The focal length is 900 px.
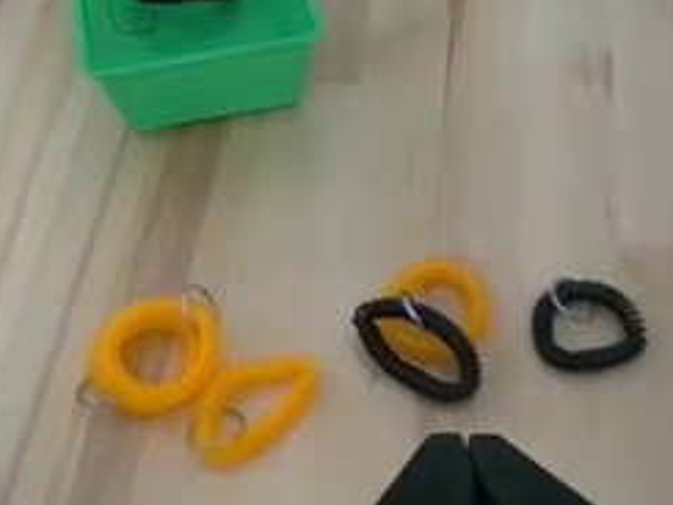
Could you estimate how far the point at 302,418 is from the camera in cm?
38.6

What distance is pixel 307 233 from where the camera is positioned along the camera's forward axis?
1.445 ft

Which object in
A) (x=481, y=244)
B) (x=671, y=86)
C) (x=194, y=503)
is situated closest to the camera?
(x=194, y=503)

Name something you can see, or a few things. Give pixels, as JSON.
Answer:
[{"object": "green bin", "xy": [188, 45]}]

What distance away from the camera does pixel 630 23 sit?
522mm

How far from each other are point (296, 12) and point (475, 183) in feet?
0.409

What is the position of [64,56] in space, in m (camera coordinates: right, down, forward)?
(-0.148, -0.106, 0.509)

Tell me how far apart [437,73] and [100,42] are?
179 mm

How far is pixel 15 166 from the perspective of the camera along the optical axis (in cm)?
46.6

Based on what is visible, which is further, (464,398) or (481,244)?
(481,244)

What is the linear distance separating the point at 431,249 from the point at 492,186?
5.1cm

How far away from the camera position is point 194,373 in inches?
15.01

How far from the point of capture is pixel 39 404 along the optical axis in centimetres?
39.2

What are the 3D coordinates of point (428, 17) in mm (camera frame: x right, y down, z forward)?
(54, -134, 524)

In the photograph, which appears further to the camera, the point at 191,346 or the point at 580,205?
the point at 580,205

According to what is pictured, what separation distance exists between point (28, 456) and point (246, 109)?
0.205 m

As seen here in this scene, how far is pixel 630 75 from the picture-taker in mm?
498

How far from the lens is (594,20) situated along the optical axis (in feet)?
1.716
